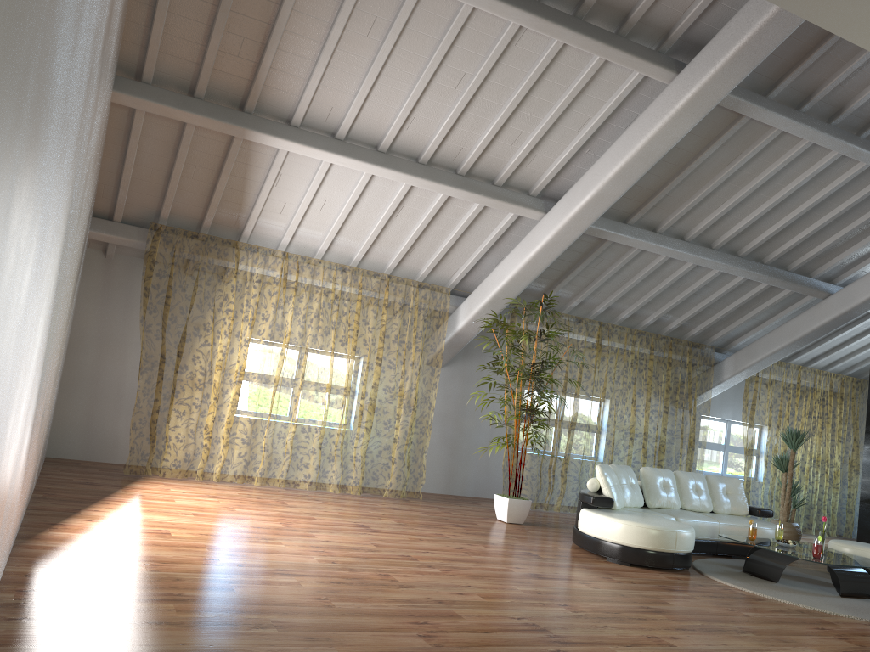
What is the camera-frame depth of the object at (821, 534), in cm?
672.4
